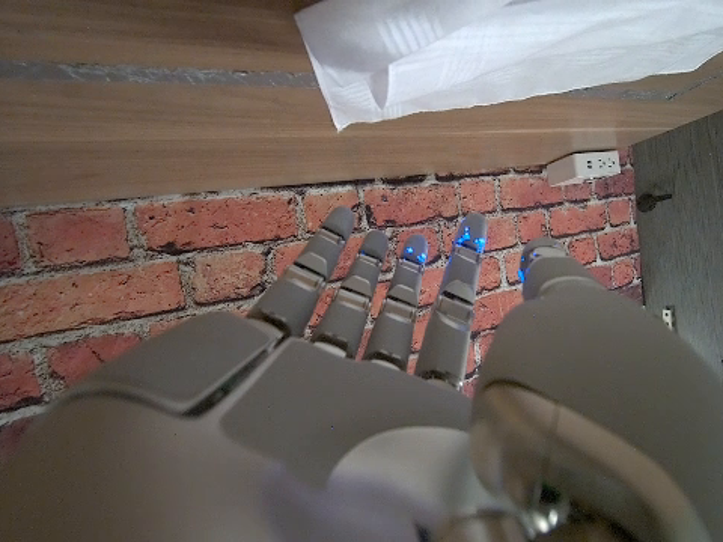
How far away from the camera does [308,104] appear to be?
0.300m

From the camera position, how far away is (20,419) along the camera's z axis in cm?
43.1

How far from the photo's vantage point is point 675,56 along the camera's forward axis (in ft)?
0.918

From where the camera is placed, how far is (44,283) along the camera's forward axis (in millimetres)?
444

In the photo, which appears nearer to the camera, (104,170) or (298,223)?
(104,170)

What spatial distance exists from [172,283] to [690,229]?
205.7cm

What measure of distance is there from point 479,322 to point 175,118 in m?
0.542

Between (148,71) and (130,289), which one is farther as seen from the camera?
(130,289)

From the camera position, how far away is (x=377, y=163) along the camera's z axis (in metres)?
0.489

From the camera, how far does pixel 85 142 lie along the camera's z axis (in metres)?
0.313

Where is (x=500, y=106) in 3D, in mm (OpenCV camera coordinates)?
(154, -167, 353)

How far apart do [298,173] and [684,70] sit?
460 mm

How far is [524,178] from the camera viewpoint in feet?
2.217

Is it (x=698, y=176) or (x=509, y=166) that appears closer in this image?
(x=509, y=166)

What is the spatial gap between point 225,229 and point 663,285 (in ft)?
6.777

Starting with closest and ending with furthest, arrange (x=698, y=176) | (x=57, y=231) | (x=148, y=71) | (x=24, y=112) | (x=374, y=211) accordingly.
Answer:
1. (x=148, y=71)
2. (x=24, y=112)
3. (x=57, y=231)
4. (x=374, y=211)
5. (x=698, y=176)

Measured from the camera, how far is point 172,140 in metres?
0.331

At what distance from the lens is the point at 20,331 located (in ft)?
1.430

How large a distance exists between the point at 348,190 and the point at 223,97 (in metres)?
0.296

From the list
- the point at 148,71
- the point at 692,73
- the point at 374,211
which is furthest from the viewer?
the point at 374,211

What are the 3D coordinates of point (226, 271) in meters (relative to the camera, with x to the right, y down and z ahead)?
(-0.180, 0.002, 0.498)

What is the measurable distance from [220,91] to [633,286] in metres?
0.977

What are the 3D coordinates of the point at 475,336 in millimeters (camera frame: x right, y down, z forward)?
(224, 118, 621)
